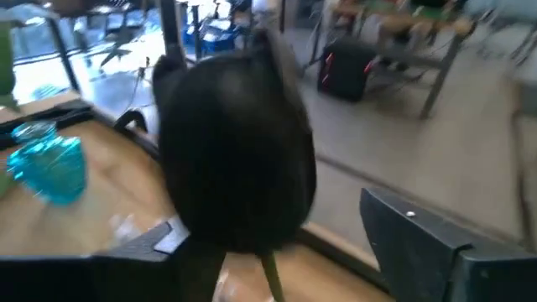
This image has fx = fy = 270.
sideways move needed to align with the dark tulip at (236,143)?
20mm to the left
